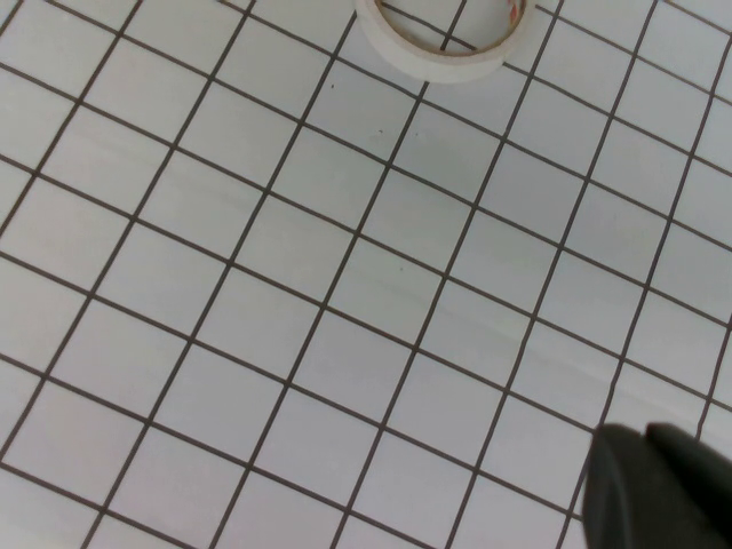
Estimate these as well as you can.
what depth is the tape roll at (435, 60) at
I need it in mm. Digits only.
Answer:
344
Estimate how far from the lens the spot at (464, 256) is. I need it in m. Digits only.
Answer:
0.345
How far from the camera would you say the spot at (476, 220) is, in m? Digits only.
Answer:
0.349
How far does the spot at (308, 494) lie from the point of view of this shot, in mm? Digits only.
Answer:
314
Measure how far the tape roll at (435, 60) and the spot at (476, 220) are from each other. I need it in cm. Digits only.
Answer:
8.2
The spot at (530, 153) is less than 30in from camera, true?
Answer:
yes
